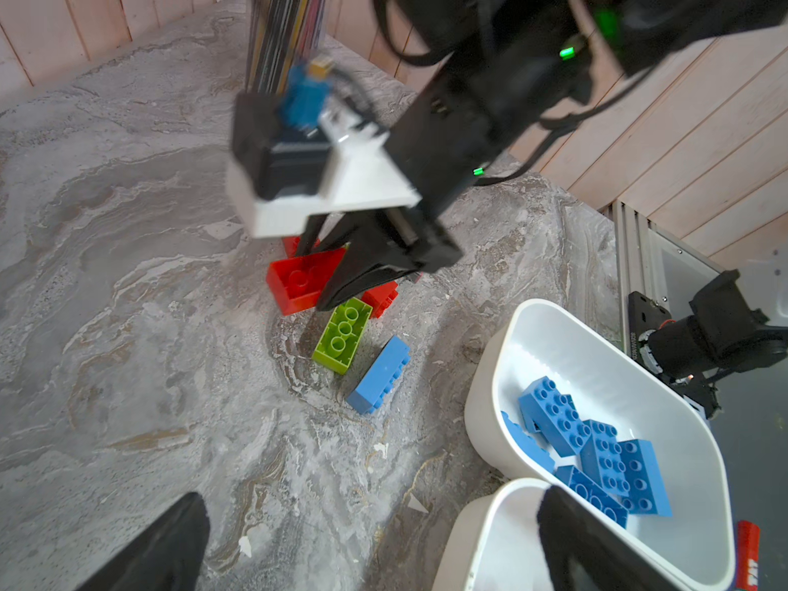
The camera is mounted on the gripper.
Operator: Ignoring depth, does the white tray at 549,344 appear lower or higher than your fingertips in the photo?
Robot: In the photo, the white tray at 549,344 appears higher than the fingertips.
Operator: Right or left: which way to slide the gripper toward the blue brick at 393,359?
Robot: right
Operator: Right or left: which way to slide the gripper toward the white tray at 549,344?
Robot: right
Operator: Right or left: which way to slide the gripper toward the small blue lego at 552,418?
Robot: right
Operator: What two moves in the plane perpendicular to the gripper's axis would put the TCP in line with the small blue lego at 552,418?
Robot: The gripper should go 17.2cm to the right and 13.7cm down.
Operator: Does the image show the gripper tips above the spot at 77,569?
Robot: Yes.
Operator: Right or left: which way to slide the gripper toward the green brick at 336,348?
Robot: left
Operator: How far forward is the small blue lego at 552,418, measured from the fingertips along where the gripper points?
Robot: Looks like 18.0cm.
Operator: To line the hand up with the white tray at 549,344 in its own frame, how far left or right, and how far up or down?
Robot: The alignment correction needed for the white tray at 549,344 in gripper coordinates is 20.0cm to the right and 10.9cm down.
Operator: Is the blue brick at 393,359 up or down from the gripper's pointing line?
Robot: For pointing at the blue brick at 393,359, the required vertical shift in the end effector's frame is down.
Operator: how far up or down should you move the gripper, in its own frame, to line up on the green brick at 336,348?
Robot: The TCP, moving up or down in the gripper's own frame to center on the green brick at 336,348, needs to go 7.6cm down.
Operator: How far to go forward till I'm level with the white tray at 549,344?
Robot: About 25.7cm, forward only.
